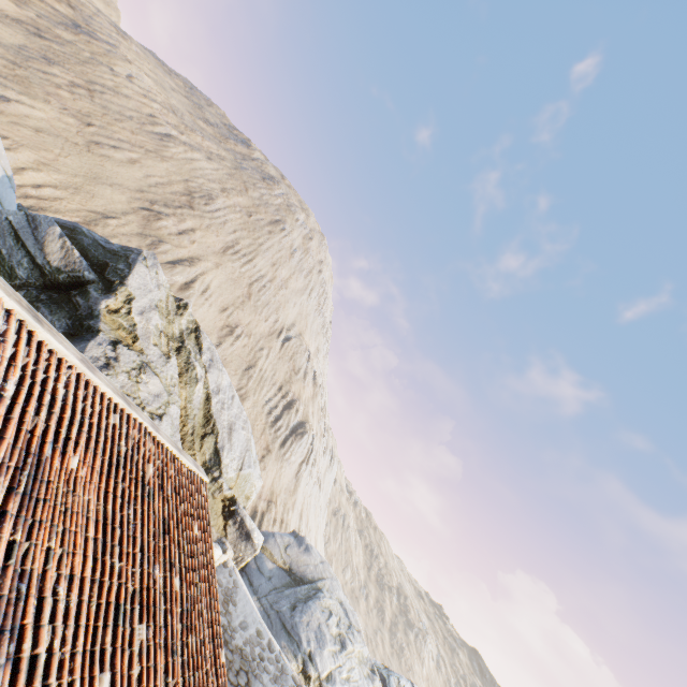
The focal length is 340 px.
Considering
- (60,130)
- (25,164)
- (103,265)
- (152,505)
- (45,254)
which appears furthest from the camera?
(60,130)

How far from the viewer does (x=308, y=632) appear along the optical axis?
46.9 ft

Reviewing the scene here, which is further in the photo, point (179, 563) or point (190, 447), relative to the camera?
point (190, 447)

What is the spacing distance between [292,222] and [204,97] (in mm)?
34753

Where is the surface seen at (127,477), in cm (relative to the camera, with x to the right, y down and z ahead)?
(-337, 208, 535)

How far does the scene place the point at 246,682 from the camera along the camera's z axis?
460 inches

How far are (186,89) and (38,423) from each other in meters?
84.6

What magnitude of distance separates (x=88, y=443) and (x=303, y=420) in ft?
145

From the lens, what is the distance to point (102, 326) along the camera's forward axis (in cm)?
1202

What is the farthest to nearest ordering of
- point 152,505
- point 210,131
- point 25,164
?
point 210,131 → point 25,164 → point 152,505

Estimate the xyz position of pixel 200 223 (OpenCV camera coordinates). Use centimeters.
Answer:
(-1729, -1444, 4144)

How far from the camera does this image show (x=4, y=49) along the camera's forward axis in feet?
92.9

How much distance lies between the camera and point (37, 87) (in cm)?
2892

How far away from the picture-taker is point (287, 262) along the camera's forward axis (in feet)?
201

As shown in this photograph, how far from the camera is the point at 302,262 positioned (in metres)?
67.8

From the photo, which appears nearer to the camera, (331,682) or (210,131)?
(331,682)

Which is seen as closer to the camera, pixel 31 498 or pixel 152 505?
pixel 31 498

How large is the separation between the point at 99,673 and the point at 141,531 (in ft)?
5.97

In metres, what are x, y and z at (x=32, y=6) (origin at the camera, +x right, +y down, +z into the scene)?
(-31.18, -33.77, 34.47)

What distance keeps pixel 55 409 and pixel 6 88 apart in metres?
36.4

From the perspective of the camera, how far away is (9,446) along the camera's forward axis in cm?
344

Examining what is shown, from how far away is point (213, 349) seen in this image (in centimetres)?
1761

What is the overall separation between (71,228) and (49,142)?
18.9 meters
